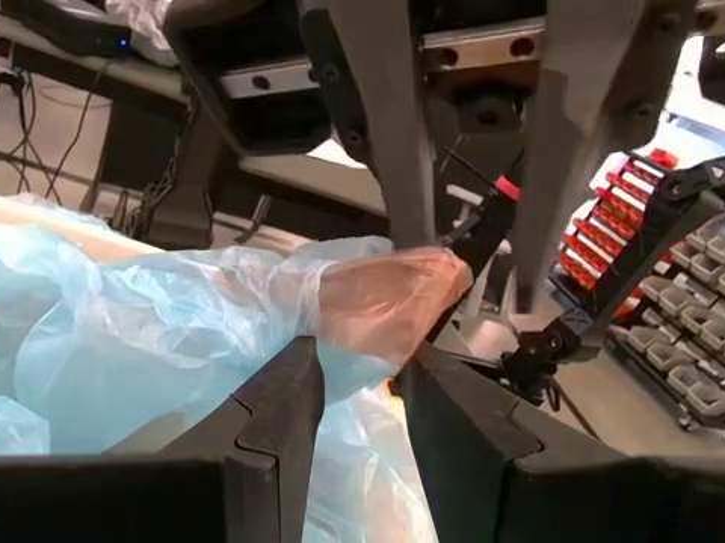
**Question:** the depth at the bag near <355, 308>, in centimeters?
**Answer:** The z-distance from the camera to the bag near <355, 308> is 10.5 centimeters.

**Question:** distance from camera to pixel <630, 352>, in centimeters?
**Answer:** Relative to the camera, pixel <630, 352> sits at a depth of 362.3 centimeters.

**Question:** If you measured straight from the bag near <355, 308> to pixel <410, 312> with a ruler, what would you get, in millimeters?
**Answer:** Between the bag near <355, 308> and pixel <410, 312>, the distance is 12 millimeters.

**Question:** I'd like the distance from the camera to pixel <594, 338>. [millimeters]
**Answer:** Relative to the camera, pixel <594, 338> sits at a depth of 721 millimeters.

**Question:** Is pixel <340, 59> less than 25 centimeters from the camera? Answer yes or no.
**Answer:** Yes

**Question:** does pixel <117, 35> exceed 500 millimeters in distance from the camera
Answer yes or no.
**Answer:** Yes

